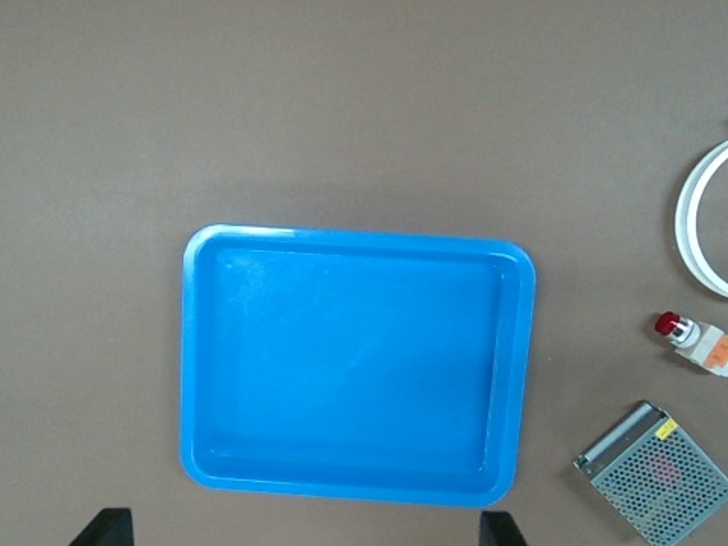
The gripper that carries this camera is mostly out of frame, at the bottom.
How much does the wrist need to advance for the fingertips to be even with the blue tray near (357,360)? about 17.1 in
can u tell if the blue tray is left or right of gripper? right
